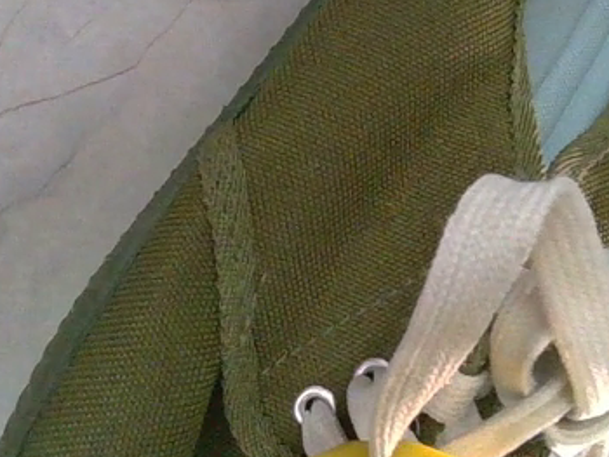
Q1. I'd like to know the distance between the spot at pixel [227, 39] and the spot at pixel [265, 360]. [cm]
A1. about 7.1 cm

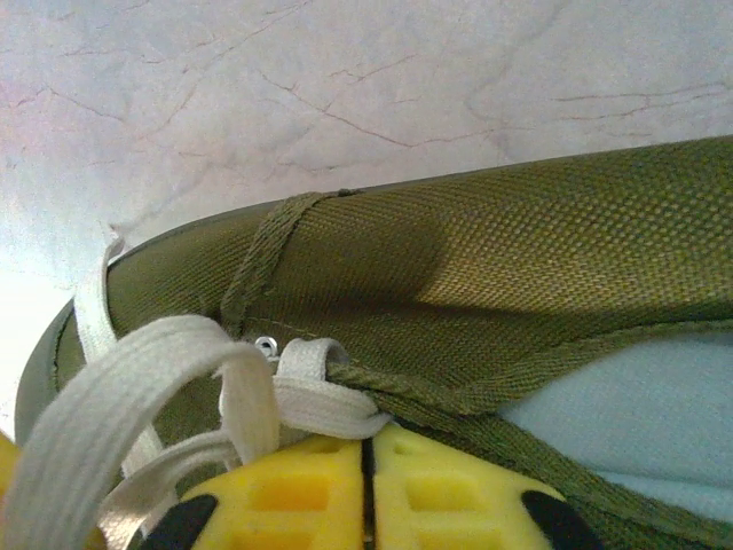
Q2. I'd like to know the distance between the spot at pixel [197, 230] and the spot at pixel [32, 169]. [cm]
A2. about 16.1 cm

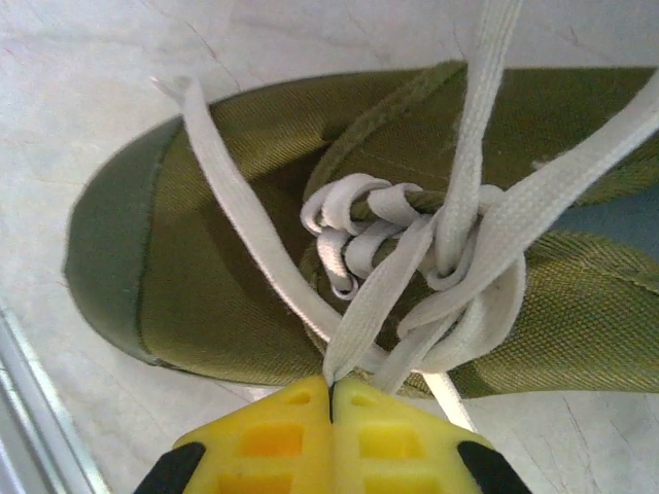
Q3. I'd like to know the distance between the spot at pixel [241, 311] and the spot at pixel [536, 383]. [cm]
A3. about 8.1 cm

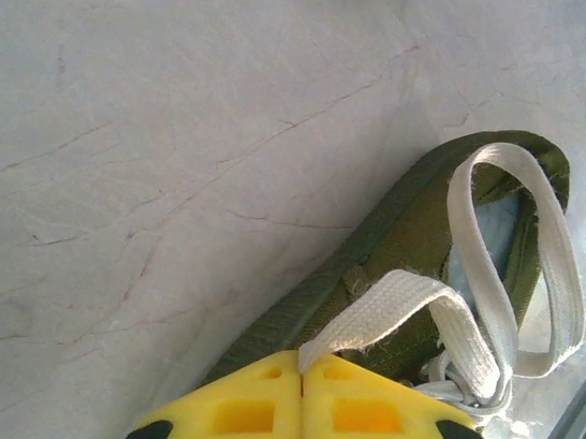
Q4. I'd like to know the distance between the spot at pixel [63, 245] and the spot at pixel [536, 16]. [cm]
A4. about 34.6 cm

